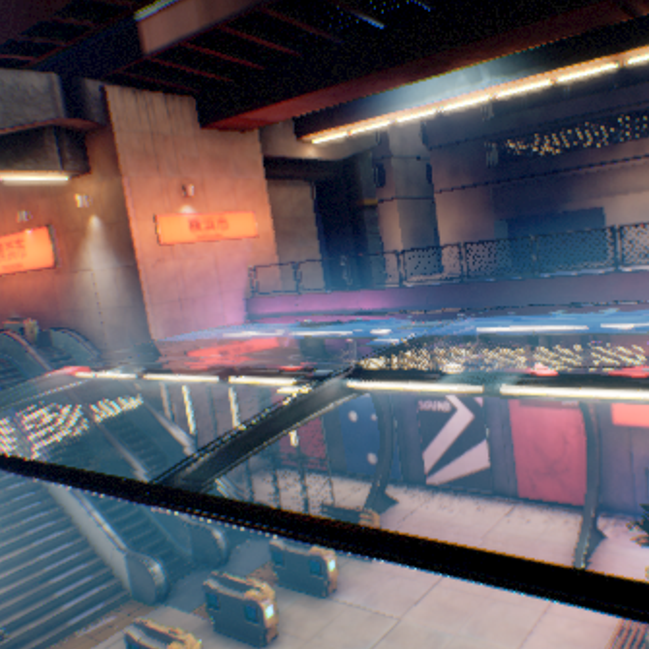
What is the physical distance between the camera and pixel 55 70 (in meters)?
24.5

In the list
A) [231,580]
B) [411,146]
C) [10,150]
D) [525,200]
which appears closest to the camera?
[231,580]

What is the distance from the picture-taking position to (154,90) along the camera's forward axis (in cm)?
2513

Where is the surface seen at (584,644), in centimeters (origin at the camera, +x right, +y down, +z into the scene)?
(542, 665, 1216)

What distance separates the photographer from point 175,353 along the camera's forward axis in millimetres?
15033

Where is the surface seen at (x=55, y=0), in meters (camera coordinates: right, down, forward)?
(-4.83, -6.02, 12.56)

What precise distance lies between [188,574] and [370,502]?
5.61 meters

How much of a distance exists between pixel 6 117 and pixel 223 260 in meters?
8.34

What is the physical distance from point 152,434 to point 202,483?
57.6 feet

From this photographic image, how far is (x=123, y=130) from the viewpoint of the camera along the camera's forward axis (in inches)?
897

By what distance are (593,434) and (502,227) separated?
2779cm

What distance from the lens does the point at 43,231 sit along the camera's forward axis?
2671 centimetres

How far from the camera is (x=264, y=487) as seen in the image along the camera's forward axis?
24731mm

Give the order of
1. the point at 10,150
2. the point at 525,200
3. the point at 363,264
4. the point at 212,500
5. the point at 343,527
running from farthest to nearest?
the point at 525,200
the point at 363,264
the point at 10,150
the point at 212,500
the point at 343,527

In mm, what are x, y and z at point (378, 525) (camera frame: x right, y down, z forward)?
(439, 1507, 4651)

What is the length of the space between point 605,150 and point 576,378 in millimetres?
32993

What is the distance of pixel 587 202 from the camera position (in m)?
35.5

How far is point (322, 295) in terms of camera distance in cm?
2334

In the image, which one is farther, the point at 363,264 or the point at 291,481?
the point at 363,264

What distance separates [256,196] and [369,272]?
9079mm

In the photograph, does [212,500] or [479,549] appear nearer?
[479,549]

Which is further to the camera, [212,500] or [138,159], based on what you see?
[138,159]

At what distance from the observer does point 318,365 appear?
24.1 m
